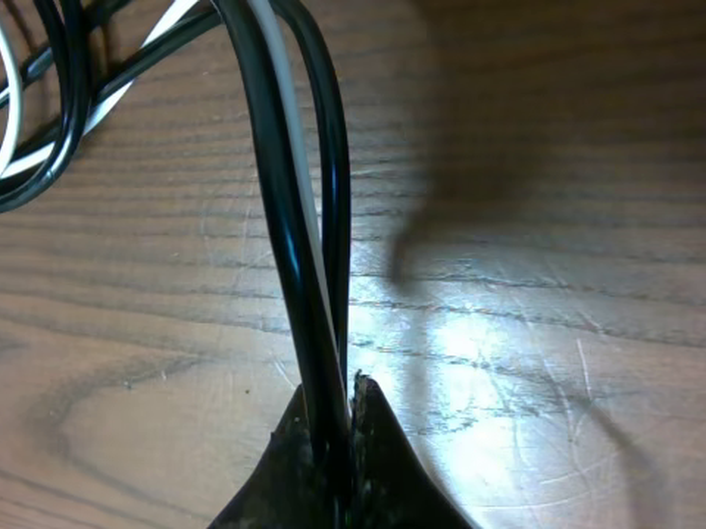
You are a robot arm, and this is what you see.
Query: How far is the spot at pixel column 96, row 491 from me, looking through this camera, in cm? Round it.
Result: ~18cm.
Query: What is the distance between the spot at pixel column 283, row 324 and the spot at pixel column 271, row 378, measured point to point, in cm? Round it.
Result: ~2cm.
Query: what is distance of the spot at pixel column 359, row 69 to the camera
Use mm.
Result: ~104mm.
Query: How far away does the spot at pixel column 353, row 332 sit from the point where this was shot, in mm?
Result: ~128mm.
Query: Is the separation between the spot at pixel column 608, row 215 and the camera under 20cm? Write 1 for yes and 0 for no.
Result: 1
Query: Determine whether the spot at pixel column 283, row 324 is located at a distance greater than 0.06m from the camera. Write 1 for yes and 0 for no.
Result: 1
